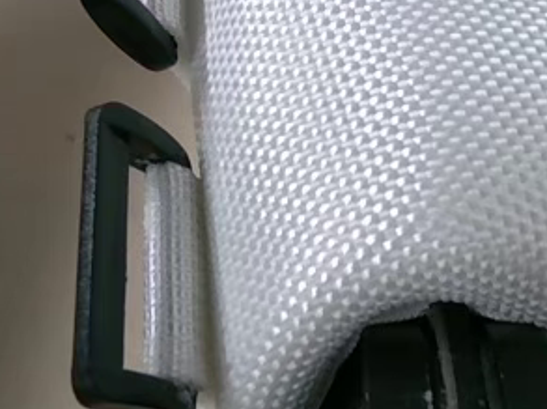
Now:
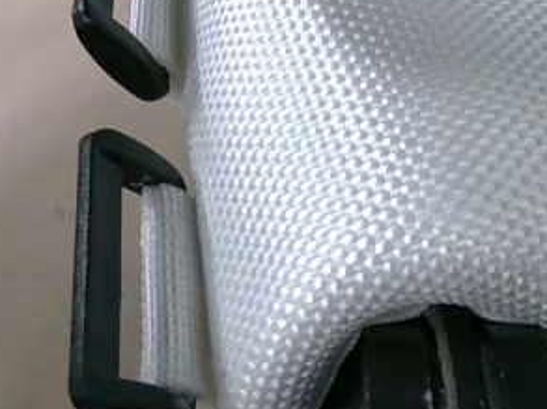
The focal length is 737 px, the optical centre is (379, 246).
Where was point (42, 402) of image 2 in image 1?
[27, 327]
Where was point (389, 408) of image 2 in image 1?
on the gripper
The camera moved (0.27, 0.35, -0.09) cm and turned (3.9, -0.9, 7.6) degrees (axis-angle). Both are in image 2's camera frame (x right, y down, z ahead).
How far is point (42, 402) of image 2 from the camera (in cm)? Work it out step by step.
Match in image 1: (27, 327)
Lens distortion: small
With the camera's turn undone = (27, 327) rotated by (-3.9, 0.9, -7.6) degrees = (54, 423)
Parallax in y = 423 − 402 = 21 px
Pixels from centre = 423 − 246 = 177 px
Depth = (focal length × move down − pixels from centre × move ahead) / parallax = (737 × 0.35 − 177 × (-0.09)) / 21 = (257.95 − (-15.93)) / 21 = 273.88 / 21 = 13.0 cm
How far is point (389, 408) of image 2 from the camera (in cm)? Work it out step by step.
Match in image 1: it moves with the camera, so can't triangulate
Depth by eye ≈ 6.4 cm
